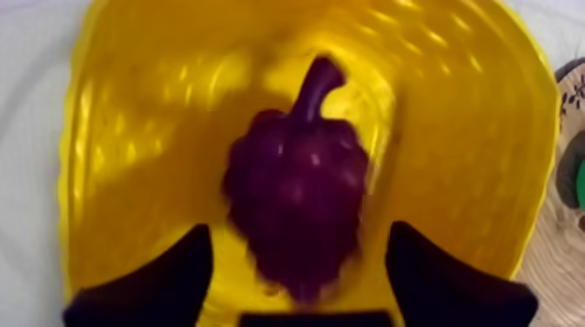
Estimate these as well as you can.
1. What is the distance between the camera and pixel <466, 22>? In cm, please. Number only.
11.8
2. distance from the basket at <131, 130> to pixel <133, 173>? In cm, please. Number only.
2.3
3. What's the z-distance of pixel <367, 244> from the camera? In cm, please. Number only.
22.9
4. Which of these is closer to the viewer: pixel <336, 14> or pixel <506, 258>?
pixel <506, 258>
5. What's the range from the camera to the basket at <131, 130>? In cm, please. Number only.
15.1
